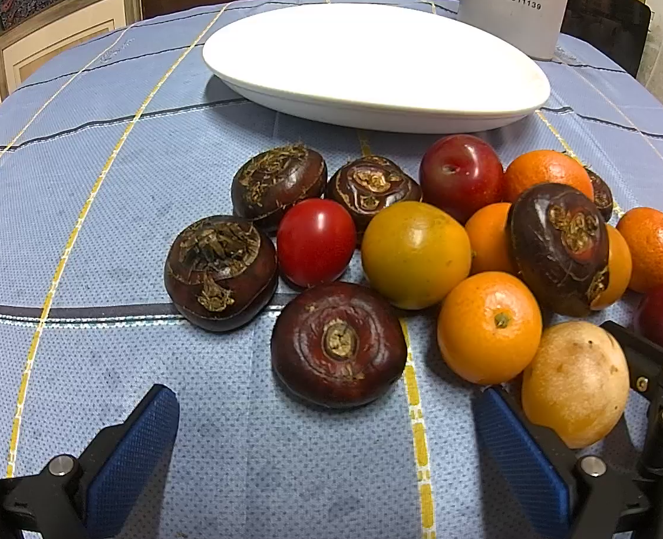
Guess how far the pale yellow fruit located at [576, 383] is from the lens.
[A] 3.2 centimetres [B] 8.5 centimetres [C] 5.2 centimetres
[B]
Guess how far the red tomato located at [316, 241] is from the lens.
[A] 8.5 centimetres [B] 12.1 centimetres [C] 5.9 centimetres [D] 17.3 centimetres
[B]
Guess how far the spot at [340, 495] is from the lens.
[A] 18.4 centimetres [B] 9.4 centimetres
[B]
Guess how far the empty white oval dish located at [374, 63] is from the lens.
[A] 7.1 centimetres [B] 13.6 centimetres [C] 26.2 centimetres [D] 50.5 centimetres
[C]
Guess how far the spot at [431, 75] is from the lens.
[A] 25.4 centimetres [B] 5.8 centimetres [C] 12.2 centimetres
[A]
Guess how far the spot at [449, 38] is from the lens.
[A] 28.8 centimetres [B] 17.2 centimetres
[A]
